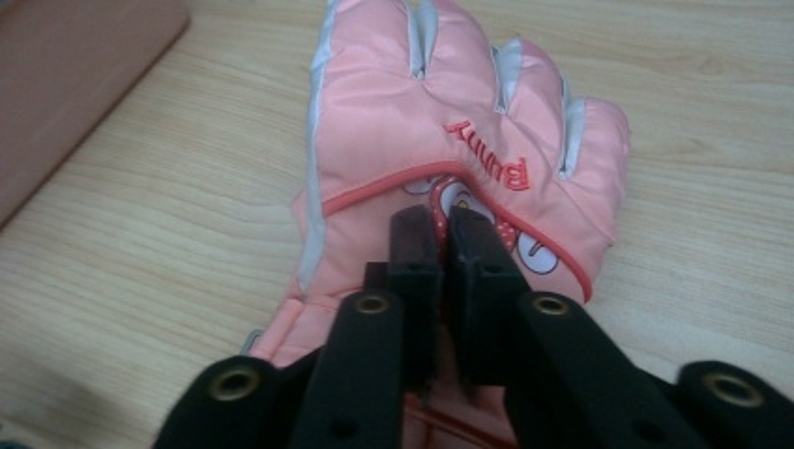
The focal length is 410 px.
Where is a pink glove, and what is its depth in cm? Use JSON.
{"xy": [450, 126], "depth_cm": 11.2}
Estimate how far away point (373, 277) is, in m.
0.090
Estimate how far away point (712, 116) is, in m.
0.204
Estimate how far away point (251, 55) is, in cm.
26.3
